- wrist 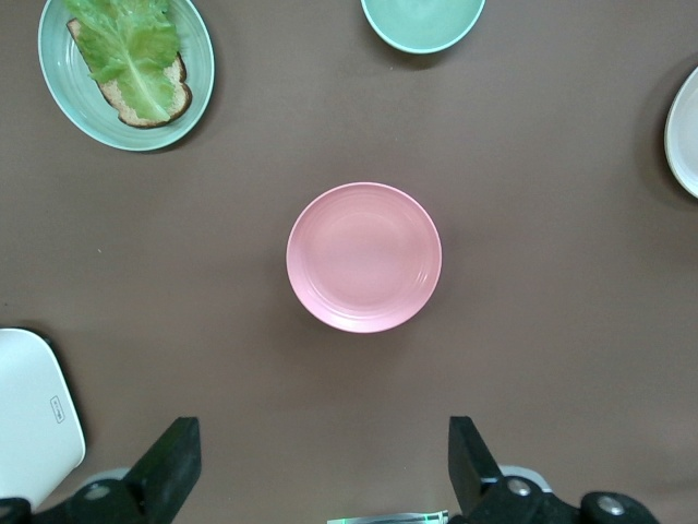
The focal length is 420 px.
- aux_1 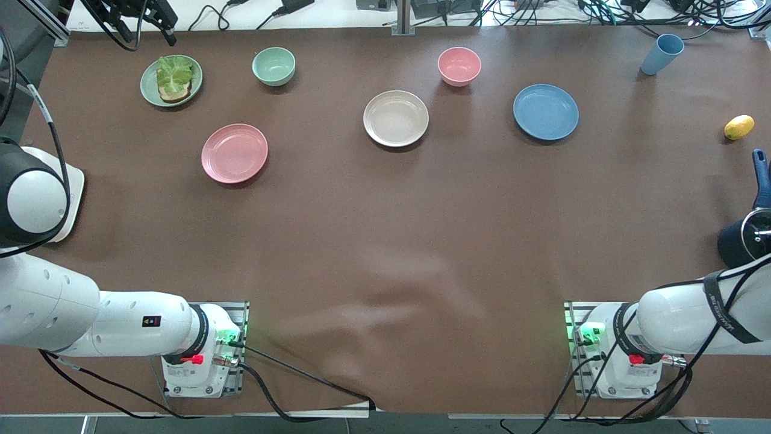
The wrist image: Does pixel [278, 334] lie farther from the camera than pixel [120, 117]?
yes
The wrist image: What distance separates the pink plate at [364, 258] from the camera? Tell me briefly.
560 mm, roughly.
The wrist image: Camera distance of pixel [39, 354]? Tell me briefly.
Depth: 562 mm.
